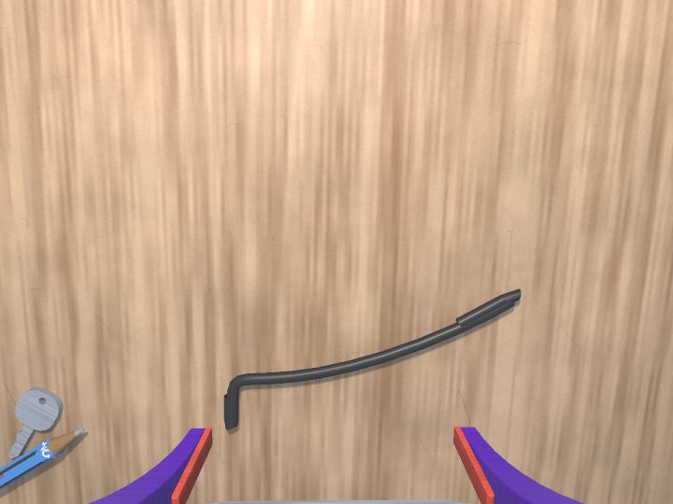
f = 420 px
### From where this photo was taken, how far away is point (x=452, y=385)?
roughly 23.0cm

### From where this photo was taken, how far away is the key at pixel (x=35, y=415)?
roughly 22.8cm

### Measure the straight-line distance from point (x=331, y=98) to the key at pixel (x=35, y=415).
roughly 23.1cm

### Please compute the straight-line distance between point (x=452, y=385) and point (x=140, y=310).
roughly 17.3cm

### Tell me the distance from the viewpoint to point (x=331, y=98).
roughly 20.7cm

